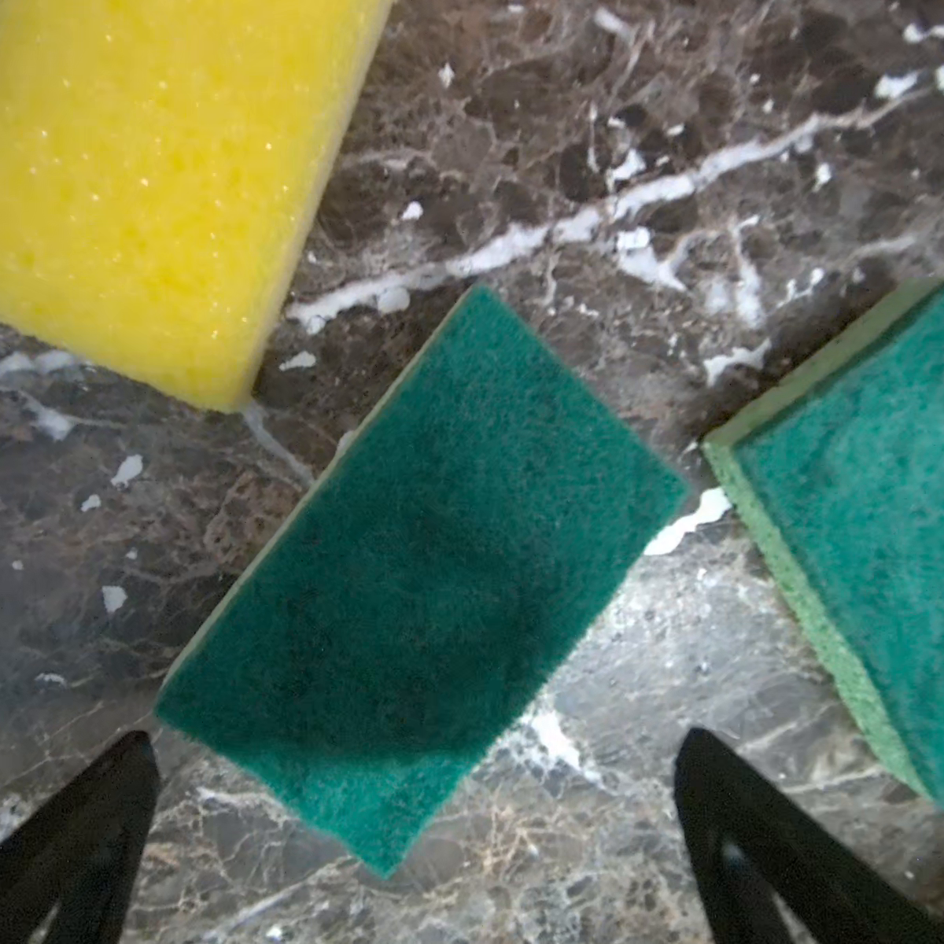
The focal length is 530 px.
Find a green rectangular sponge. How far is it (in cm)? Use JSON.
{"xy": [459, 545], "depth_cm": 12.3}
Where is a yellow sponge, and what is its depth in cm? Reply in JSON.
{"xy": [139, 135], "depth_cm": 10.6}
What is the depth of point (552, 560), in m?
0.125
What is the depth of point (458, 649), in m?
0.125
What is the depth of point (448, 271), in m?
0.135
